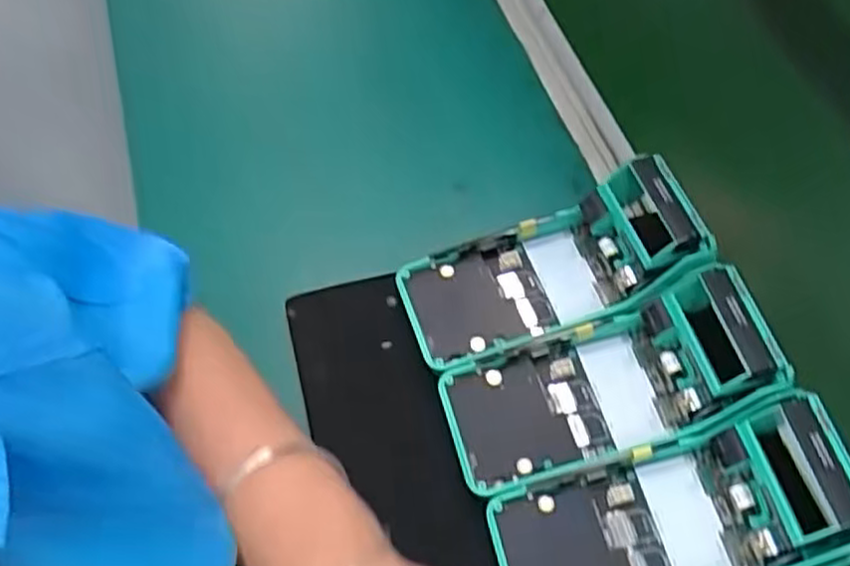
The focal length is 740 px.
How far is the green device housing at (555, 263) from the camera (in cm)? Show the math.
Endpoints: (416, 340), (695, 208)
True size: about 17.9 cm
Size in the image = sqrt((695 - 416)^2 + (340 - 208)^2) = 309 px
Distance from the camera = focal length * true size / size in the image = 740 * 17.9 / 309 = 42.9 cm
